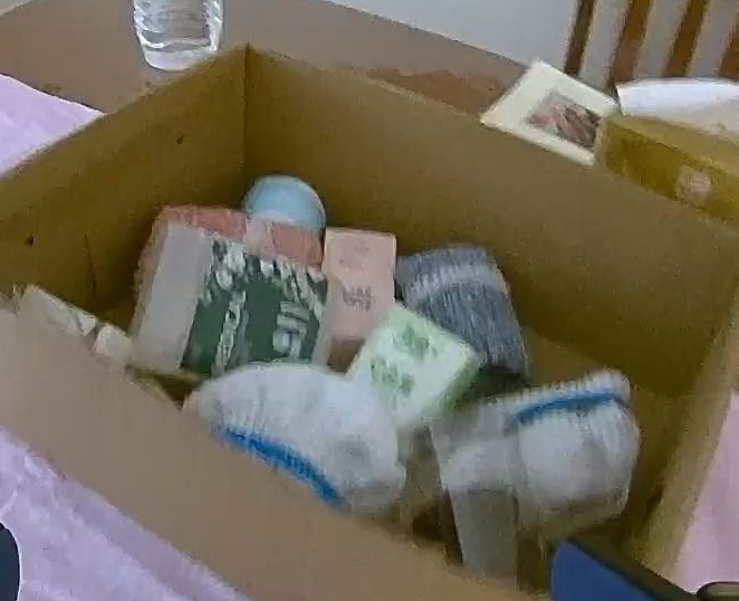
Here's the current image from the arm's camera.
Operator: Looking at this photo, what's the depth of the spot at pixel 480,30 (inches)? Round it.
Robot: about 53 in
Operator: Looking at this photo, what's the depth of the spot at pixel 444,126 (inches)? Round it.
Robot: about 15 in
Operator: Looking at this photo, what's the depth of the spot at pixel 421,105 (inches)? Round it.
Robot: about 15 in
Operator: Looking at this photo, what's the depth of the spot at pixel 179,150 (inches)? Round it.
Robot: about 16 in
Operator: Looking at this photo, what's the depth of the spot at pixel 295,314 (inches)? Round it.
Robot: about 14 in
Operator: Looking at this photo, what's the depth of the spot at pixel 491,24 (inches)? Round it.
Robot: about 52 in
